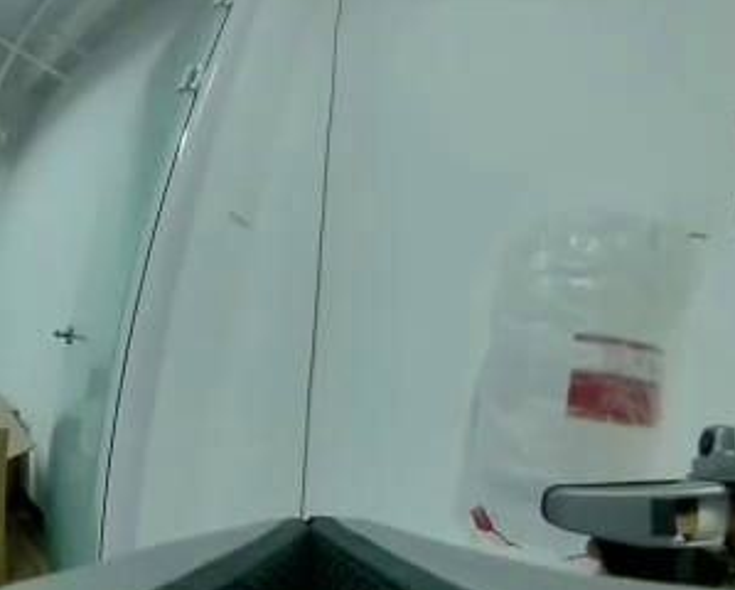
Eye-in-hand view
**What's the distance to the point located at (596, 384) from the camera position?**
40.1cm.

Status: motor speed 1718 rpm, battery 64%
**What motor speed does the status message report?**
The motor speed is reported as 1718 rpm.

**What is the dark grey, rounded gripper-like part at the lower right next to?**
It is next to the lower part of the clear plastic package with red markings.

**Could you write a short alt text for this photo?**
A gripper's-eye view of a clear plastic package with a red label against a pale surface, with a glass door off to the left.

**How much distance lies between the surface at (33, 576) and the surface at (94, 94), point to point?**
282.2cm.

**Tell me the distance between the point located at (596, 384) and the surface at (254, 416).**
71.9cm.

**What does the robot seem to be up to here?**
It seems to be reaching toward or handling a clear plastic package, though the exact task isn't certain.

